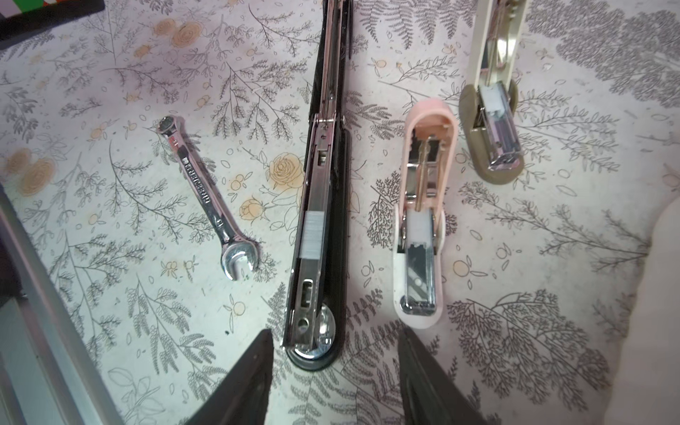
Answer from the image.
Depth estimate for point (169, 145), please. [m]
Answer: 0.219 meters.
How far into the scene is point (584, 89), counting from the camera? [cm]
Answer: 17.2 centimeters.
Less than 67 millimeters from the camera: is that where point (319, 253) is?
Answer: No.
